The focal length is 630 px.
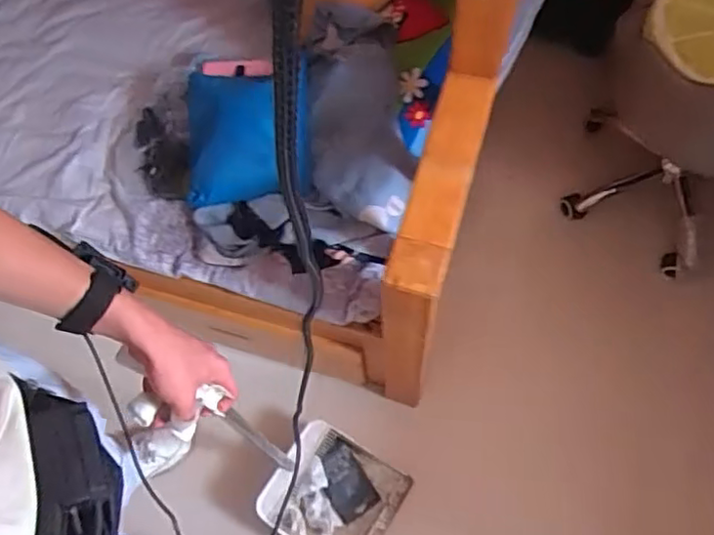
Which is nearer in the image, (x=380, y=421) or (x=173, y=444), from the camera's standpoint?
(x=173, y=444)

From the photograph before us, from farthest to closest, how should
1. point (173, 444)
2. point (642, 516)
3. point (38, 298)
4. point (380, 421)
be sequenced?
point (380, 421) → point (642, 516) → point (173, 444) → point (38, 298)

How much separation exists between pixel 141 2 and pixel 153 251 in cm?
61.2

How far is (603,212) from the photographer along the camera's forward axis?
5.078 ft

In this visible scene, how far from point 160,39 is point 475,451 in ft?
4.04

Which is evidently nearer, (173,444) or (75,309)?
(75,309)

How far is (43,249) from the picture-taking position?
1.768ft

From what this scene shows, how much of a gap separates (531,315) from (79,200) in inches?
43.66

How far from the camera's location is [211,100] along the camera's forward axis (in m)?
1.16

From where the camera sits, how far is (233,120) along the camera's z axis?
3.654 feet

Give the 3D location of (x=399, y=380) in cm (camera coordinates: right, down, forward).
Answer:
(8.9, 23.8, 133.8)

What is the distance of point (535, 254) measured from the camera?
64.48 inches

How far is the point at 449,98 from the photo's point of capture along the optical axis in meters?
0.90

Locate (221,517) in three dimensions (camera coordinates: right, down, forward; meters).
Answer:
(-0.285, 0.526, 1.330)

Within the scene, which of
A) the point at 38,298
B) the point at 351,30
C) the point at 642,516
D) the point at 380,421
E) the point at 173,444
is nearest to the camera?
the point at 38,298

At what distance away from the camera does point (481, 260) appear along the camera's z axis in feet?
5.56

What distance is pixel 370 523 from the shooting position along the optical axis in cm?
128.5

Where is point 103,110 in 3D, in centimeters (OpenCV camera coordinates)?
(-50.8, -31.3, 126.7)

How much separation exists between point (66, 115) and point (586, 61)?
1.29 m

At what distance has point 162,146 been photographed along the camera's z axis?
1171mm

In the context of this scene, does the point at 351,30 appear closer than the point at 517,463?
Yes

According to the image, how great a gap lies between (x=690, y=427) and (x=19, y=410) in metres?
1.49

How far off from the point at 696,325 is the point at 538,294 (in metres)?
0.37
